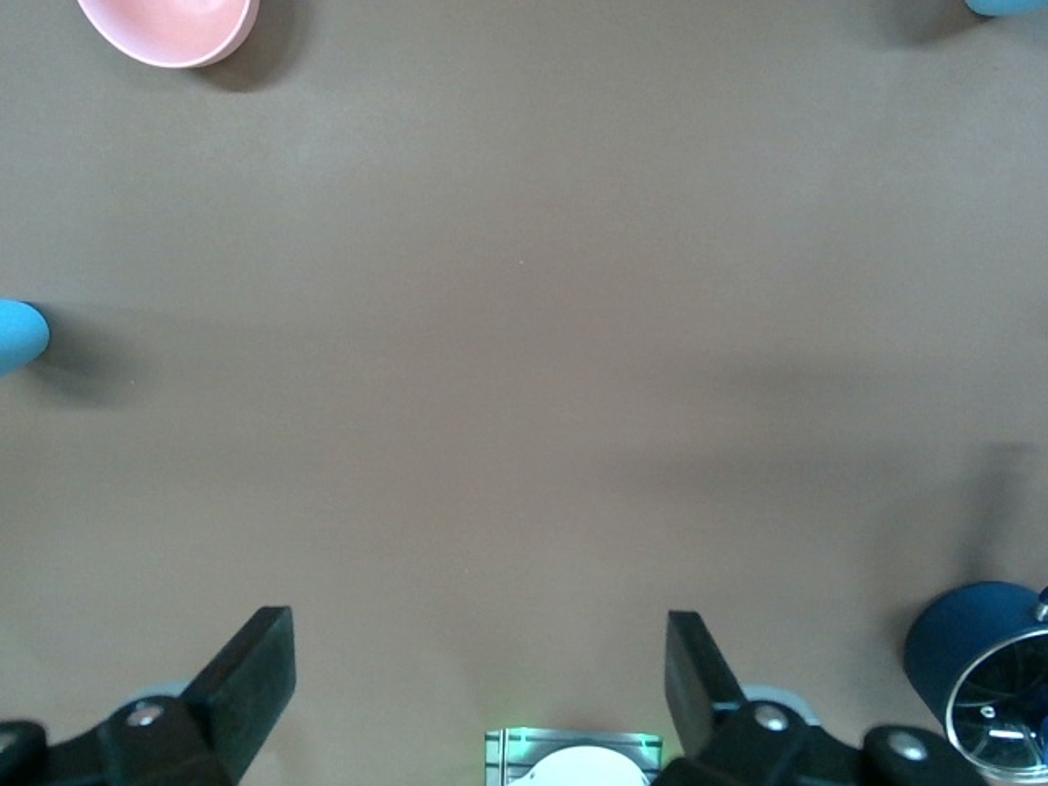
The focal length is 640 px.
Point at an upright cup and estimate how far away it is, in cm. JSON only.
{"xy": [17, 334], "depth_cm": 54.3}
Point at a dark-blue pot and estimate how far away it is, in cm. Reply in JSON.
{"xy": [975, 665], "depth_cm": 56.3}
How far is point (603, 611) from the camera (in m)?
0.66
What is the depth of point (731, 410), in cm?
59.0
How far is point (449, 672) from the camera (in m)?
0.68
